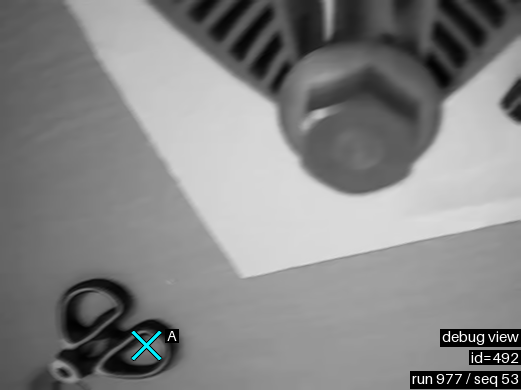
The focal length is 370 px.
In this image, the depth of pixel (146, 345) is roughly 0.272 meters.
